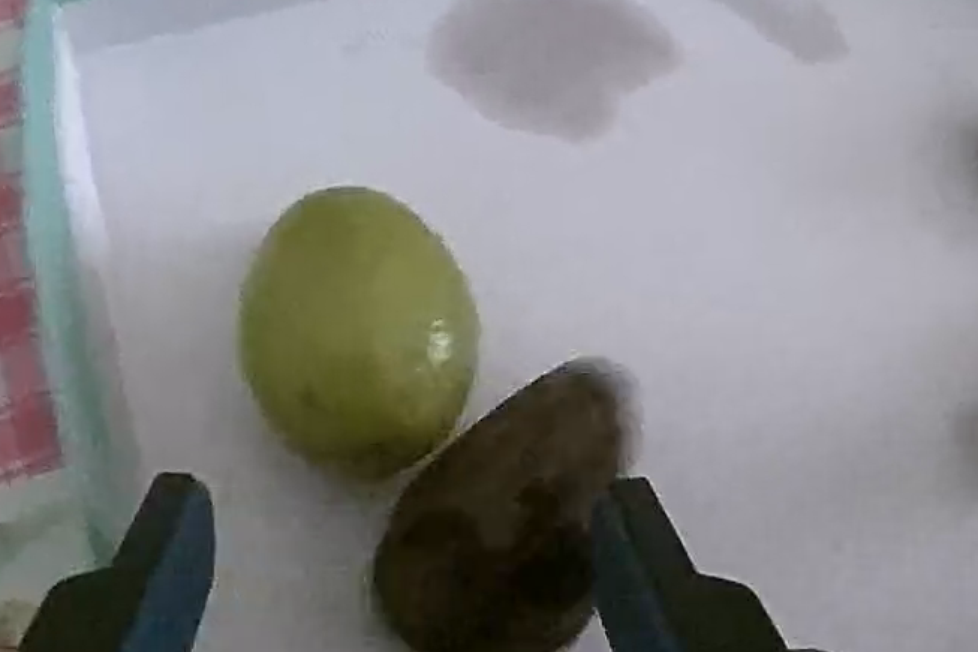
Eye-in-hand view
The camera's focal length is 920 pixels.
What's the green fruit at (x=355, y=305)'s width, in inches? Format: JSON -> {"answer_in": 1.5}
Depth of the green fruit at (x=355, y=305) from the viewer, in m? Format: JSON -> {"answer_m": 0.140}
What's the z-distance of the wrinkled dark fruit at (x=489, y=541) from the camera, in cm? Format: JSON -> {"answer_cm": 12.6}
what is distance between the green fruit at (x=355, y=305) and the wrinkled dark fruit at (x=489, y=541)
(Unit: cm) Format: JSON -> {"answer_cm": 4.1}
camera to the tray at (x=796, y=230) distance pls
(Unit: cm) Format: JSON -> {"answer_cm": 19.5}
